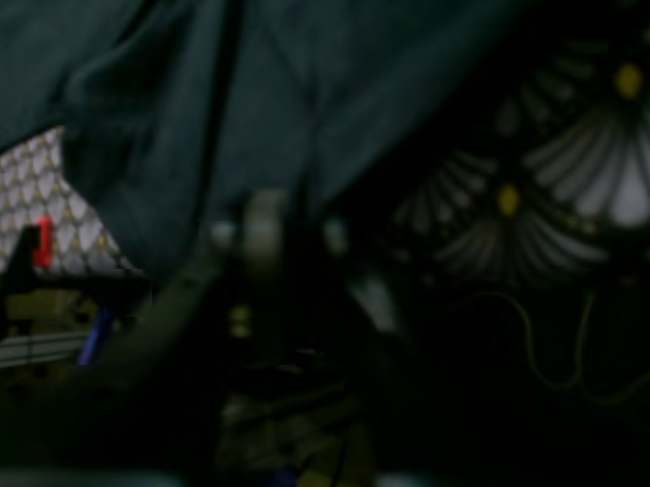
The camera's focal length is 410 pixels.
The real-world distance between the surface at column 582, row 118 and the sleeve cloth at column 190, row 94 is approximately 119 millimeters.
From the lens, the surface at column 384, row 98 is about 109 millimeters away.
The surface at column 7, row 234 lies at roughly 327 millimeters from the camera.
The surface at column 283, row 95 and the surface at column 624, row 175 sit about 87 millimeters from each other.
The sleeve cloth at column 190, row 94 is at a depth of 145 millimeters.
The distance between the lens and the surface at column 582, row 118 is 85 millimeters.
